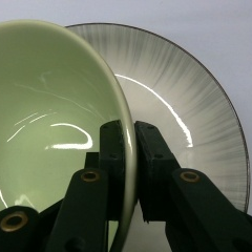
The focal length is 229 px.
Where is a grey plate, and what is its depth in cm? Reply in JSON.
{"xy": [201, 115], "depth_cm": 13.7}
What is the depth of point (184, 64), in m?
0.139
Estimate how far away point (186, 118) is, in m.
0.142
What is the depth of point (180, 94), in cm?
14.4
